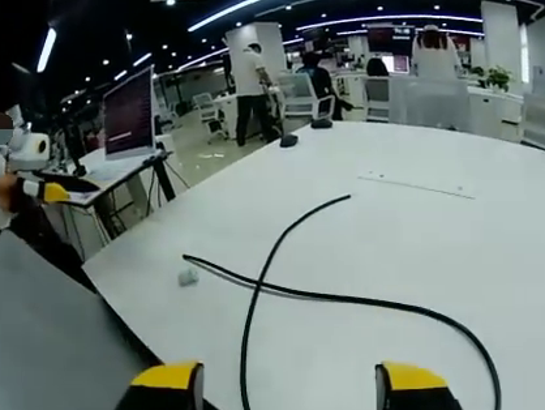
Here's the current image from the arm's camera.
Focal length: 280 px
<question>Along the viewing direction, how far away is the spot at [360, 37] (m)?</question>
<answer>5.12 meters</answer>
<question>Measured from the camera, is the spot at [193, 135] farther than the spot at [230, 303]? Write 1 for yes and 0 for no.</question>
<answer>1</answer>
<question>The spot at [460, 41] is how far from the camera (m)?</question>
<answer>3.73 meters</answer>
